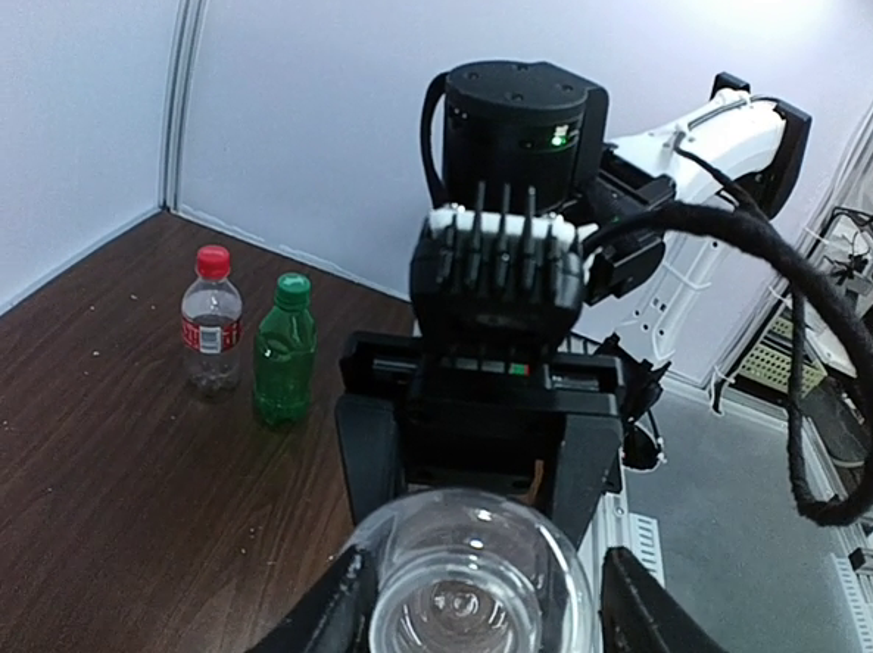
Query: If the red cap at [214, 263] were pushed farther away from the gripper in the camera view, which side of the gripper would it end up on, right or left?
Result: left
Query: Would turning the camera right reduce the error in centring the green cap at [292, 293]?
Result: no
